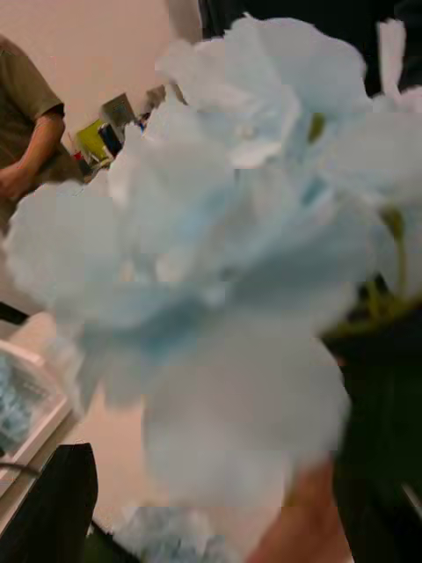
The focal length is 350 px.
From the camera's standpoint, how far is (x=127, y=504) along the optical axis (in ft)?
1.46

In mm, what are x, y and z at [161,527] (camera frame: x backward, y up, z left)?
(-407, -291, 54)

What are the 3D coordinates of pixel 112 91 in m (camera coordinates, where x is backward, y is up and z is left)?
(-2.438, 1.364, 0.666)

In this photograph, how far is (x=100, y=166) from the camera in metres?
2.19

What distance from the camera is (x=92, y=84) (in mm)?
2338

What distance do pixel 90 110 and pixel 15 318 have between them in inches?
76.01

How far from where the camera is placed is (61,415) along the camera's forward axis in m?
0.58

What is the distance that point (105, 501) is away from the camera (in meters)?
0.46

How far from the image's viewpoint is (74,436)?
0.57 metres

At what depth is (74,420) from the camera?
0.60 meters

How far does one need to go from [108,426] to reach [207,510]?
226mm

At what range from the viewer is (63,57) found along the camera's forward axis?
2.18 metres

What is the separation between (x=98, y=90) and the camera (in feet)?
7.79

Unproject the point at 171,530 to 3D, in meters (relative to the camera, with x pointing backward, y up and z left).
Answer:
(-0.400, -0.290, 0.041)

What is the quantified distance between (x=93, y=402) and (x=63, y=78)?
7.654 ft
